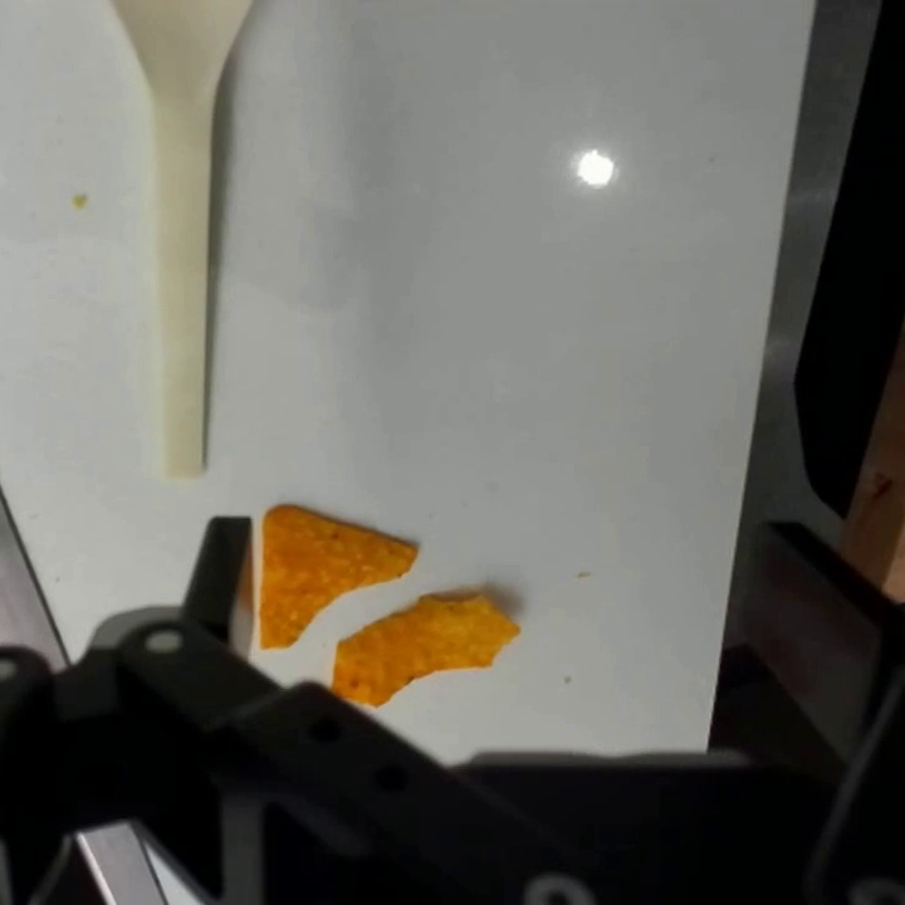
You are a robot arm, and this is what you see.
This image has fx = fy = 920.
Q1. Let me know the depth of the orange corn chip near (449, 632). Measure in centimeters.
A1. It's 27 centimeters away.

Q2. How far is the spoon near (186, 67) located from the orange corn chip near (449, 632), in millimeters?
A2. My estimate is 171 millimeters.

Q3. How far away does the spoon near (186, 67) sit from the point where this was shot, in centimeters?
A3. Depth: 17 centimeters.

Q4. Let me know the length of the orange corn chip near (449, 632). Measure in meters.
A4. It's about 0.05 meters long.

